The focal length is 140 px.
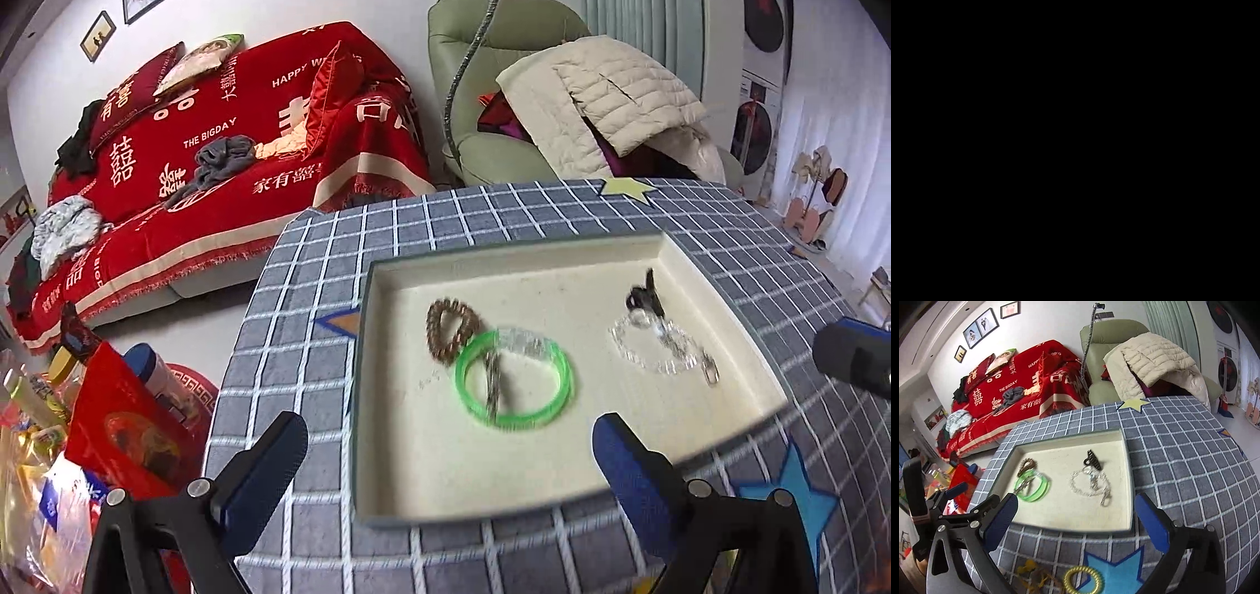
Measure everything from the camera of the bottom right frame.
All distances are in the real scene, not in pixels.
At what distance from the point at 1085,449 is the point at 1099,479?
9.1 centimetres

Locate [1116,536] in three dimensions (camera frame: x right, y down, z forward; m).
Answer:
(0.060, 0.119, 0.171)

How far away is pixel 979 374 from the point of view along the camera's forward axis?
1345mm

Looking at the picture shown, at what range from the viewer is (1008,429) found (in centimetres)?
118.4

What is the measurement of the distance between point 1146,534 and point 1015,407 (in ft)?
4.235

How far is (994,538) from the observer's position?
0.064m

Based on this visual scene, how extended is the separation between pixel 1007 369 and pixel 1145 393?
1.656 meters

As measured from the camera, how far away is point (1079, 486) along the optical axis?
0.831 ft

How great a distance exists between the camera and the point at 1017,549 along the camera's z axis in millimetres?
192

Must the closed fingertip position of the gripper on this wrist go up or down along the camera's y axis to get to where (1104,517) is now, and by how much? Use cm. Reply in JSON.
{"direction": "down", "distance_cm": 6.2}

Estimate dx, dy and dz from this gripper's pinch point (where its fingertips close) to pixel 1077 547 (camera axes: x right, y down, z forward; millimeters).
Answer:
(2, 103, 47)

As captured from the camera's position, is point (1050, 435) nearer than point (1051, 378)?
Yes

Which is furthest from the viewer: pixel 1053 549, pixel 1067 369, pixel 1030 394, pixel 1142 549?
pixel 1030 394

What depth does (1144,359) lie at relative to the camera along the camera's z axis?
0.473 m

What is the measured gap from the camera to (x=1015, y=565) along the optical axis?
0.168 metres

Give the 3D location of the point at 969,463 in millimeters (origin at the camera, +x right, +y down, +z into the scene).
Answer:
(-1559, 130, 1603)

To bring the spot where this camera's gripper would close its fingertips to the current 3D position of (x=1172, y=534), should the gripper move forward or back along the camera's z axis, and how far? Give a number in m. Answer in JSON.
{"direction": "back", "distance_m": 0.076}

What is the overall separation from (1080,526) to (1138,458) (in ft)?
0.556

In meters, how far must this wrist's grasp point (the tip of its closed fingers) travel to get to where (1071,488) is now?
0.129

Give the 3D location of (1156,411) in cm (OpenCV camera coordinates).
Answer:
(24.1, -13.1, 34.9)

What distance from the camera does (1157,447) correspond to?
0.855 feet

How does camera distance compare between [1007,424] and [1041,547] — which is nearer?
[1041,547]

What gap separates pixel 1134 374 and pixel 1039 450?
56.8cm

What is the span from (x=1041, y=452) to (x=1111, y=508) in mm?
237

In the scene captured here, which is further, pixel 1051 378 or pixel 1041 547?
pixel 1051 378

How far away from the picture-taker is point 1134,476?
0.234m

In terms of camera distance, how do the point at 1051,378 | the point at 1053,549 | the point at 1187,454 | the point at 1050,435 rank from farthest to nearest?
the point at 1051,378
the point at 1050,435
the point at 1187,454
the point at 1053,549
